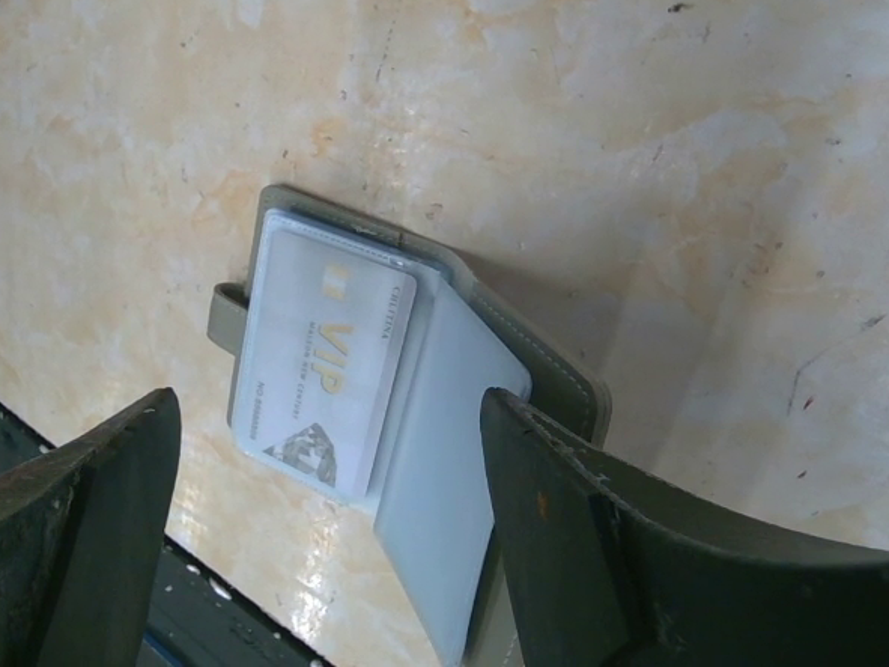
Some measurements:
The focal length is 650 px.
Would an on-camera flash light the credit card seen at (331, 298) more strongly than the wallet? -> no
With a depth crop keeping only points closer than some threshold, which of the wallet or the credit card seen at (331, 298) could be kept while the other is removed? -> the wallet
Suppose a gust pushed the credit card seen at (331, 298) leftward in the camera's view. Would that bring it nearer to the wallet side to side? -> no
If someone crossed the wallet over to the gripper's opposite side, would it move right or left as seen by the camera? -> left
